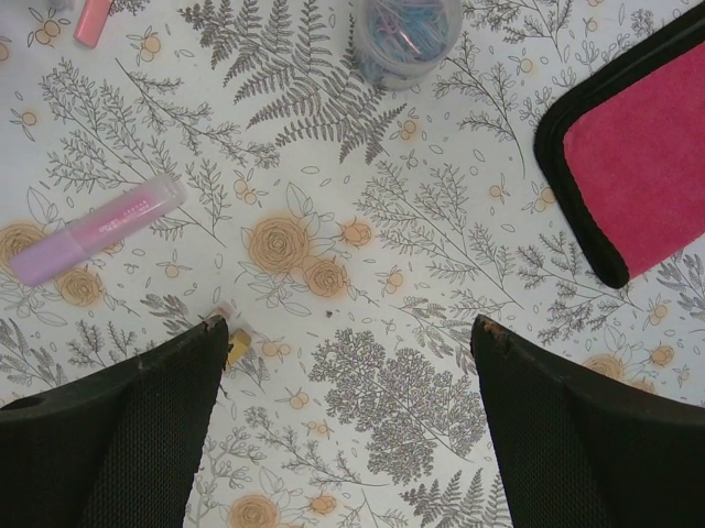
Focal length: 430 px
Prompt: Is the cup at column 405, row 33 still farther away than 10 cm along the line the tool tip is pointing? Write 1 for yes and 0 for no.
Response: 1

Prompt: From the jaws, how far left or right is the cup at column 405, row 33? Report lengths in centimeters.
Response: right by 3.2 cm

